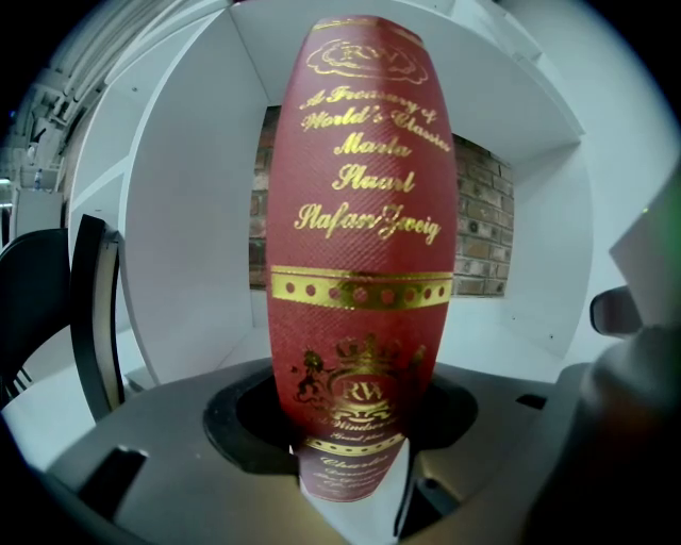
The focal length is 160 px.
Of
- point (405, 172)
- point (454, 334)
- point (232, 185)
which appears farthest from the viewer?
point (454, 334)

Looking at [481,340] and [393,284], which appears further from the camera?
[481,340]

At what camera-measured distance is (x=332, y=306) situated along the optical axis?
5.0 cm

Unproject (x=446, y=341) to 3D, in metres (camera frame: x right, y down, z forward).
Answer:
(0.238, 0.154, 0.314)

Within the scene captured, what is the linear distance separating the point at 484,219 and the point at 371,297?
0.583 metres

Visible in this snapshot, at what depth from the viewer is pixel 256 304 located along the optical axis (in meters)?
0.315

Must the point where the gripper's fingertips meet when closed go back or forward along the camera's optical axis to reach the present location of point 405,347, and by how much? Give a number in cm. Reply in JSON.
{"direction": "back", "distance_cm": 5.9}

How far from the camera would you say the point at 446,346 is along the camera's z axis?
29.6 centimetres

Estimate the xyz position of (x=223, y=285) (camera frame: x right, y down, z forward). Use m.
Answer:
(-0.183, 0.019, 0.216)

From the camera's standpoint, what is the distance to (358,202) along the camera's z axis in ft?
0.147

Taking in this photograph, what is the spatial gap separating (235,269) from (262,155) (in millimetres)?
303

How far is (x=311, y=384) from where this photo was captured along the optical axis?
0.182ft

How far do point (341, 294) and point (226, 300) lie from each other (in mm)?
256

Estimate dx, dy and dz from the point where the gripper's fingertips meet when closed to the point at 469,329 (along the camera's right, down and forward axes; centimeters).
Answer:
(33.5, 9.6, 24.3)

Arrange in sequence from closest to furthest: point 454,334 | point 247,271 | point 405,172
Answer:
1. point 405,172
2. point 247,271
3. point 454,334

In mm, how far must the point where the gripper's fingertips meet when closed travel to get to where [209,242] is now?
217

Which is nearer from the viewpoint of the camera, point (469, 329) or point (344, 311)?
point (344, 311)

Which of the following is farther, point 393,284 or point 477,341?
point 477,341

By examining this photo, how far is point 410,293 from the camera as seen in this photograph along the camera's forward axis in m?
0.049

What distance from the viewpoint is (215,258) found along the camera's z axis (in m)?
0.191

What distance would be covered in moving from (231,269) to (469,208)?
60.9 centimetres

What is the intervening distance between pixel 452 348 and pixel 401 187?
1.238ft

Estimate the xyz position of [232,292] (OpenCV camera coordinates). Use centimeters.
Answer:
(-18.6, 3.1, 24.1)

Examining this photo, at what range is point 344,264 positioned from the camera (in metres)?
0.047

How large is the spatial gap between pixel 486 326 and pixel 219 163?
685mm

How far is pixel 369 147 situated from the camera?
0.042 metres

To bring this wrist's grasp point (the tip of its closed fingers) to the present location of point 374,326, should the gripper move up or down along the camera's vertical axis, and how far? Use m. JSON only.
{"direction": "up", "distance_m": 0.037}
